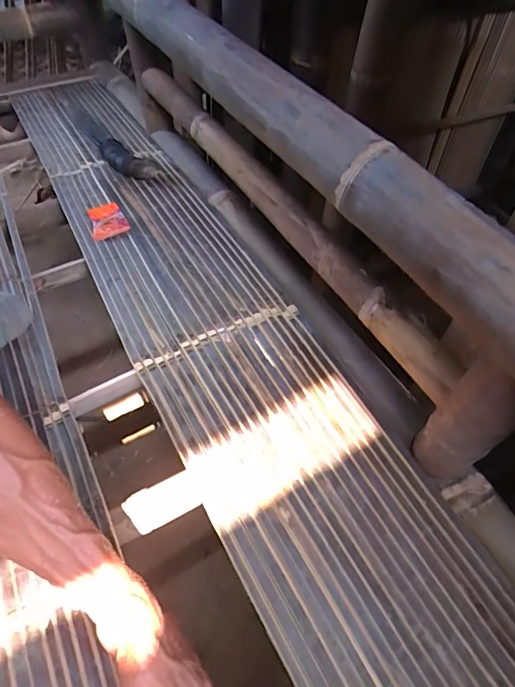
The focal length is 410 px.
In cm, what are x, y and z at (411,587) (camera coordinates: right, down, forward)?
(13.8, 21.9, 37.2)

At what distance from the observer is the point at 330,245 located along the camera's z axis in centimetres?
47.0

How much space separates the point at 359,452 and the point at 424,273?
21.4 centimetres

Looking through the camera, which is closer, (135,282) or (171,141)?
(135,282)

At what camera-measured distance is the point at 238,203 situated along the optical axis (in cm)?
68.3

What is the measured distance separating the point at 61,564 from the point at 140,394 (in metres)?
0.615

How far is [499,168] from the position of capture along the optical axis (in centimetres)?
122.1

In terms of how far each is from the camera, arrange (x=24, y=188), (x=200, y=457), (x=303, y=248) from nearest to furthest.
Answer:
1. (x=200, y=457)
2. (x=303, y=248)
3. (x=24, y=188)

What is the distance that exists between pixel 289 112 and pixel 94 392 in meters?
0.374

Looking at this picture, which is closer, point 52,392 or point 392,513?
point 392,513

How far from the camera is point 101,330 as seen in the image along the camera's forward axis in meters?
1.013

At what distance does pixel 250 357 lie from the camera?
51.4 centimetres

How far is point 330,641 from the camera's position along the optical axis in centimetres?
35.2

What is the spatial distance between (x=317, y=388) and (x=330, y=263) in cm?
14.3

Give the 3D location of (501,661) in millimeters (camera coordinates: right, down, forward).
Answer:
(204, 265, 346)

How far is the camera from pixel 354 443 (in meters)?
0.446

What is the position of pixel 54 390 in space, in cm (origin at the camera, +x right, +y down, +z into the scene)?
(-23.6, 5.5, 48.3)

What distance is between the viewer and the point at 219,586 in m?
0.683

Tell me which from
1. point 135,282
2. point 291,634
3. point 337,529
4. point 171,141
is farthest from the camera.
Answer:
point 171,141

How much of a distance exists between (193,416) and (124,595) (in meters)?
0.196

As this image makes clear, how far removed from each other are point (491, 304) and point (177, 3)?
0.555 metres

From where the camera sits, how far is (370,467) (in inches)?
17.07

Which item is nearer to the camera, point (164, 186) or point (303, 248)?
point (303, 248)
